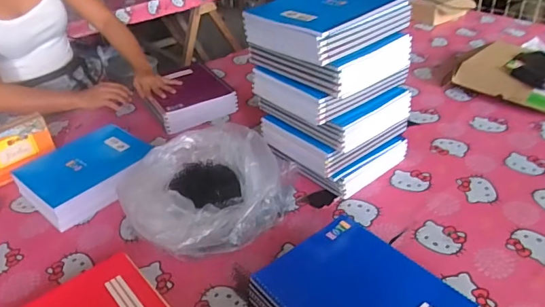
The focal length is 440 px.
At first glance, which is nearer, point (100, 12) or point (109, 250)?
point (109, 250)

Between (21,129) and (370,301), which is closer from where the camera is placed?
(370,301)

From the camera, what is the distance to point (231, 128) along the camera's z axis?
0.90 metres

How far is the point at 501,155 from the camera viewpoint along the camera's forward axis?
3.287ft

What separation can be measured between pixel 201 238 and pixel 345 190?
33.2cm

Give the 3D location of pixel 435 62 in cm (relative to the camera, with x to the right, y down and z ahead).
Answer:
(53.2, -29.9, 143.4)

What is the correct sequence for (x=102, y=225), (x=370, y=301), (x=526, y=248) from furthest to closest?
(x=102, y=225) → (x=526, y=248) → (x=370, y=301)

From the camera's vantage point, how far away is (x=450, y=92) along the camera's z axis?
1.27m

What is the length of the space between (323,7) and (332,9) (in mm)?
18

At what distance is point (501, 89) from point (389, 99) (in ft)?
1.51

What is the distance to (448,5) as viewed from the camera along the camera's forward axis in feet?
5.74

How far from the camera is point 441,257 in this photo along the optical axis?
2.536ft

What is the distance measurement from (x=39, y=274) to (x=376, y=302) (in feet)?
1.97

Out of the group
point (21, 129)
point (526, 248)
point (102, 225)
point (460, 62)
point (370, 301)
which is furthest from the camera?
point (460, 62)

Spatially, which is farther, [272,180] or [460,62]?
[460,62]

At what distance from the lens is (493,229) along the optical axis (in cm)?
81.7

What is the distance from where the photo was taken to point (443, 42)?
158.2 centimetres

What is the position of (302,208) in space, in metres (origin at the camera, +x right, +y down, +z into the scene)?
(0.062, 0.113, 0.894)

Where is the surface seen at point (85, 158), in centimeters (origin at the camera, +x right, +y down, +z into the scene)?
(-42.5, 1.2, 99.6)

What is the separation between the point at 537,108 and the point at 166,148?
0.93 meters

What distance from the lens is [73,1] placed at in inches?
53.50

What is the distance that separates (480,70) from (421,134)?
315 millimetres

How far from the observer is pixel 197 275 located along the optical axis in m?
0.77
